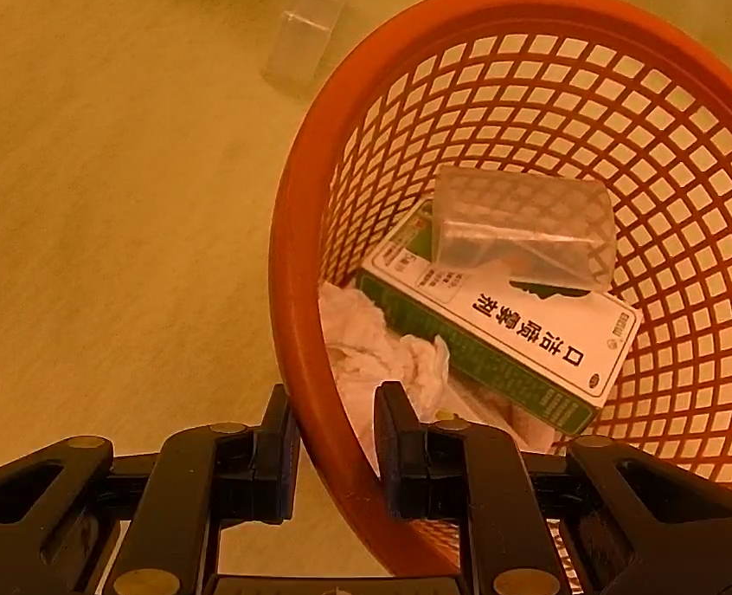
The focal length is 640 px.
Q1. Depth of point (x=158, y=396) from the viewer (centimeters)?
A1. Its depth is about 27.0 centimeters.

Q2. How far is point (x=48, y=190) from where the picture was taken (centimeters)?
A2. Roughly 27.7 centimeters.

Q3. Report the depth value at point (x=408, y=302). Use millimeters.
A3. 185 millimeters from the camera.

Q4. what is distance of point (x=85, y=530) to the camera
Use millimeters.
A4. That's 70 millimeters.

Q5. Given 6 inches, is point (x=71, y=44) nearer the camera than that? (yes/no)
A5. No.

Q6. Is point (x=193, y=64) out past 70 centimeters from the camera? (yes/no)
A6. No.

